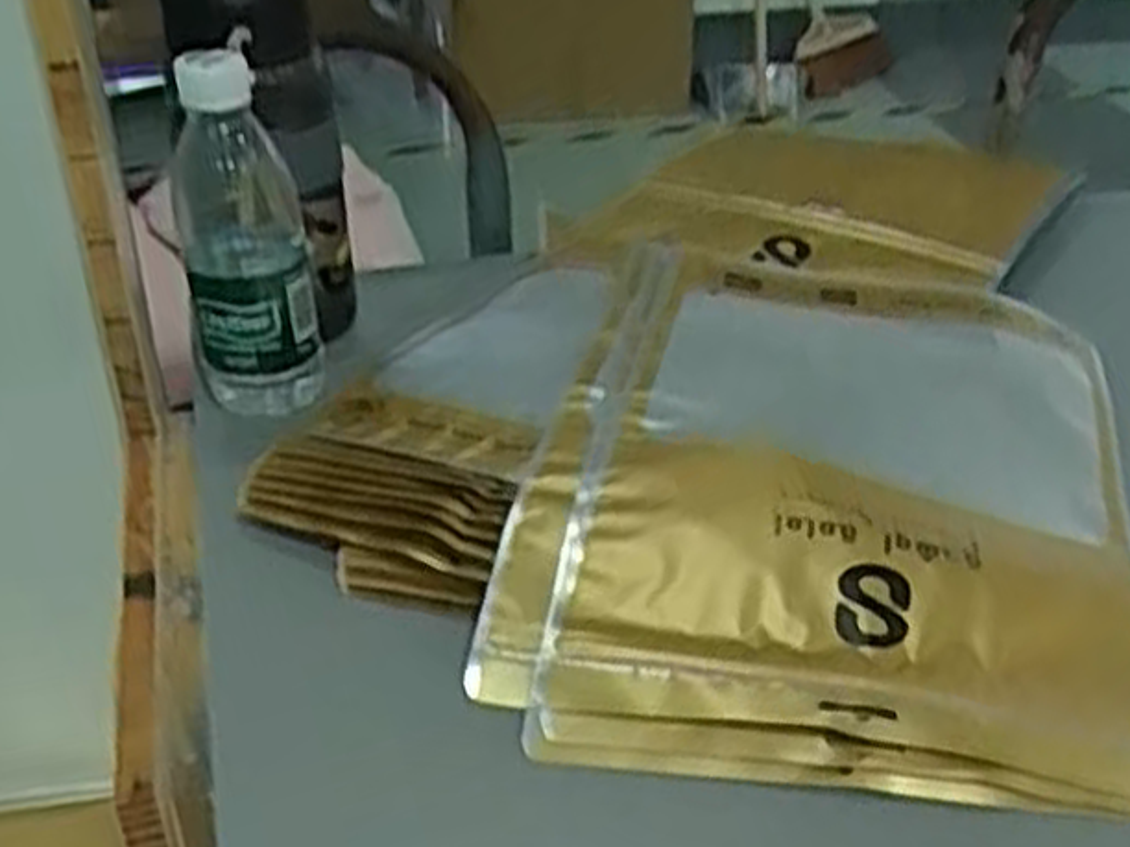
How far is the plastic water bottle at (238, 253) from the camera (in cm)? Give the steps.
Edge pixels: (214, 49), (270, 417)
Actual size ≈ 18.2 cm
Size in pixels = sqrt((270 - 214)^2 + (417 - 49)^2) = 372 px
Focal length ≈ 1430 px
Distance = focal length * actual size / size in pixels = 1430 * 18.2 / 372 = 70.0 cm
